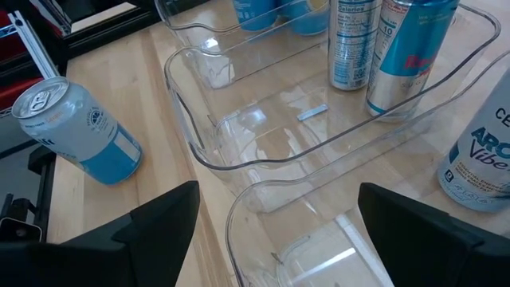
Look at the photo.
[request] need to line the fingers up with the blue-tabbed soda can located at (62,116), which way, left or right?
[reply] left
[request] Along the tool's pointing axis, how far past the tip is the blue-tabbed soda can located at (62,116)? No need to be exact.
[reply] about 13cm
